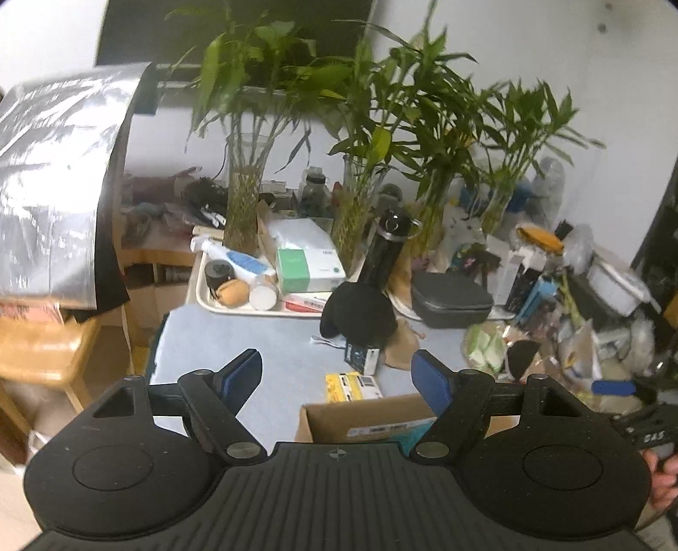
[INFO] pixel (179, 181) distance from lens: 1007 mm.
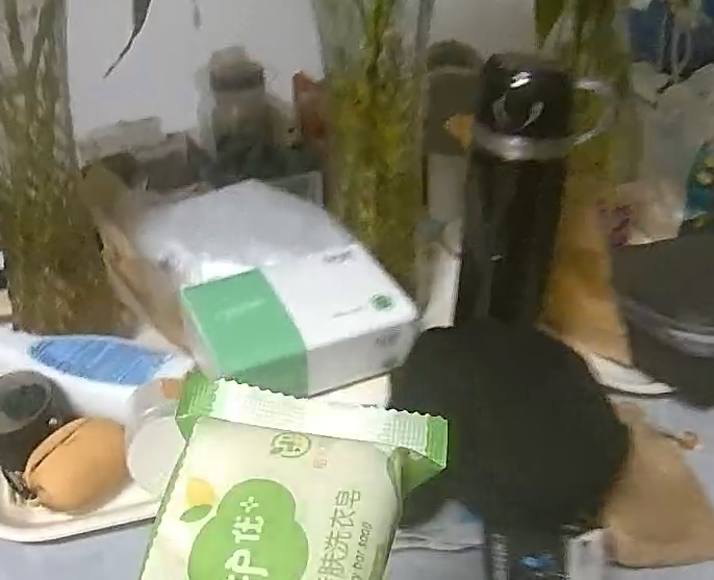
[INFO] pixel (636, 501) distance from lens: 438 mm.
